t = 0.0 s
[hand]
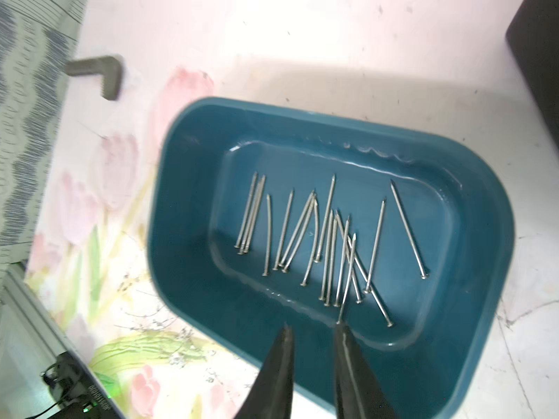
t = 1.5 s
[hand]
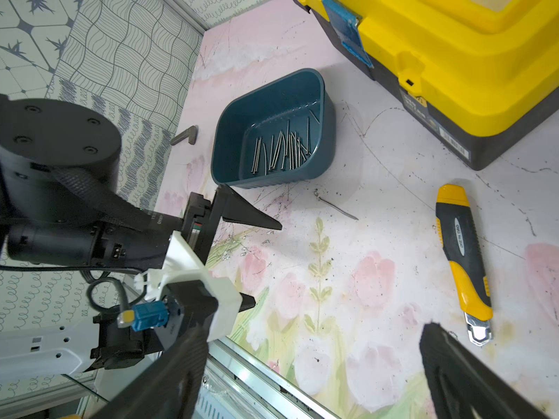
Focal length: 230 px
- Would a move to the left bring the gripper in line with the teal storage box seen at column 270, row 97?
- yes
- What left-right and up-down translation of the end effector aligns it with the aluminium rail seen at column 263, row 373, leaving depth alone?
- left by 8.0cm, then down by 30.8cm
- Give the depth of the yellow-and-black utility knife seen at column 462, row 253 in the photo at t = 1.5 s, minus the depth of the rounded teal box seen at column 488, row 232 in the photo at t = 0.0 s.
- 12.4cm
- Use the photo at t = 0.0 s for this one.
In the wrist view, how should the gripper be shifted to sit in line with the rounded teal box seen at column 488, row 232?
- right by 9.3cm, then up by 2.0cm
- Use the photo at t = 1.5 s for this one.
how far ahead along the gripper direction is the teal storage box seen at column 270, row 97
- 40.6cm
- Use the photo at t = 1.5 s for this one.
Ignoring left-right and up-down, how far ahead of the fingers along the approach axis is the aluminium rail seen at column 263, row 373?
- 16.1cm
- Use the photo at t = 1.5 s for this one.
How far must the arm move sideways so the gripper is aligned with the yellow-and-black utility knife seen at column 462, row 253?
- right by 15.8cm
